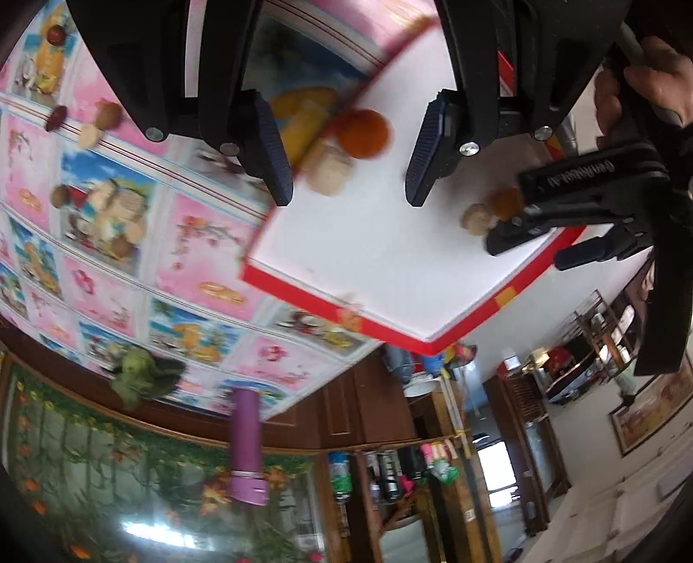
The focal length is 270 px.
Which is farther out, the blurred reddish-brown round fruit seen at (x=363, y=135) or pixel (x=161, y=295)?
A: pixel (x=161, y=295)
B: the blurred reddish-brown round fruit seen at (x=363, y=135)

A

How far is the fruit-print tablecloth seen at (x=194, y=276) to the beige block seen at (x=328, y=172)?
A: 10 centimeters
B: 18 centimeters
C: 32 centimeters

B

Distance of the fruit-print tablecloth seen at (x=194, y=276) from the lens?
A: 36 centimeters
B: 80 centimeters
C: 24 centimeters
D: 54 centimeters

C

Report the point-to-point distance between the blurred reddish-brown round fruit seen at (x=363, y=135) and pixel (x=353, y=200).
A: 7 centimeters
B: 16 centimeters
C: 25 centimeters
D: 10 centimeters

A

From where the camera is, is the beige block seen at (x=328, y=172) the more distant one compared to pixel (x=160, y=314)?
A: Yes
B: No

B

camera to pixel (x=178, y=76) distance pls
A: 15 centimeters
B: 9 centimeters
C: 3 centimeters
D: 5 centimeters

D

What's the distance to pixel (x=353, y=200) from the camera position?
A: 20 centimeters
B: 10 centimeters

A

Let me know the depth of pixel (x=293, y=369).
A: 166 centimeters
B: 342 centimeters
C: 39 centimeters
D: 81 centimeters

C

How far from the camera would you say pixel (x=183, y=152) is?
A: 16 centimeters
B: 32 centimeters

A

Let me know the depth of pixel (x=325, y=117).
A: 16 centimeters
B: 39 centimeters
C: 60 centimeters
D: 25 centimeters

A

